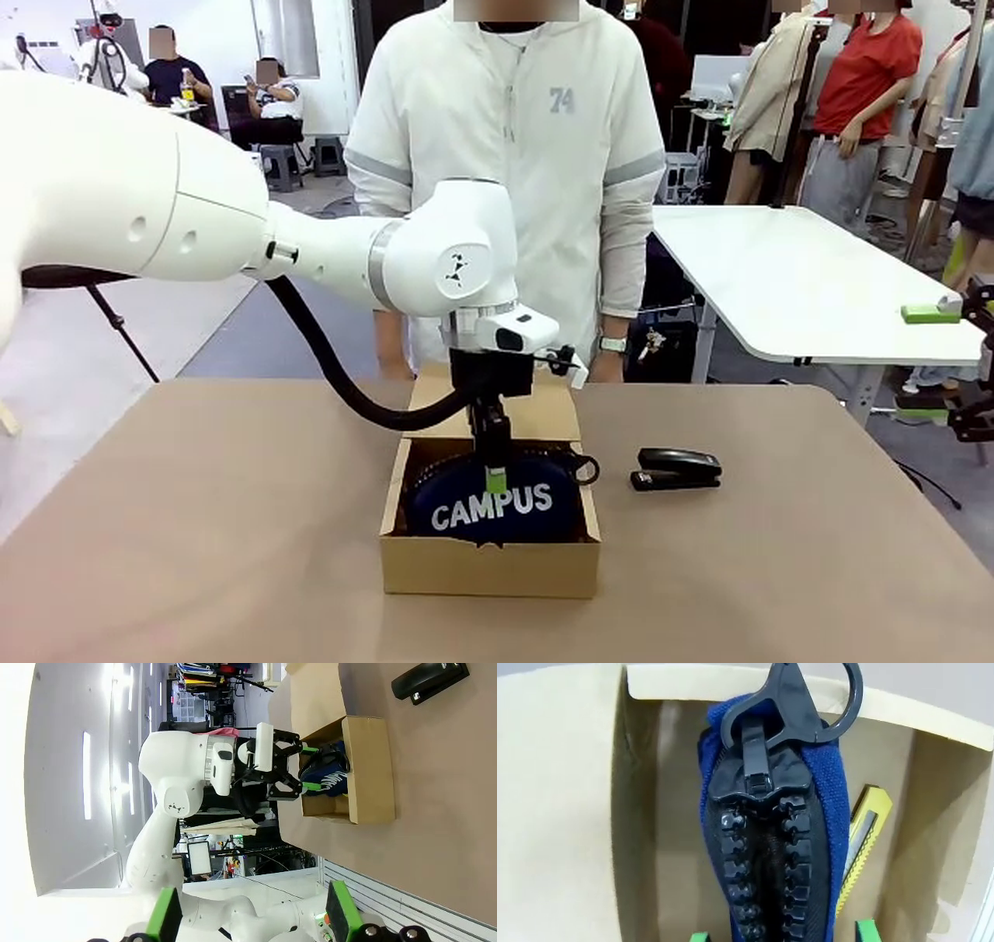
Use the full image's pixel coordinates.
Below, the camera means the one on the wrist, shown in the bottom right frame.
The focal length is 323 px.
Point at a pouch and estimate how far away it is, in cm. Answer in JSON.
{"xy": [779, 898], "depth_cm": 11.5}
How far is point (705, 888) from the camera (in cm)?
22.8
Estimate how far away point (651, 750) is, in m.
0.175
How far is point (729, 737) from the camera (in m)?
0.107
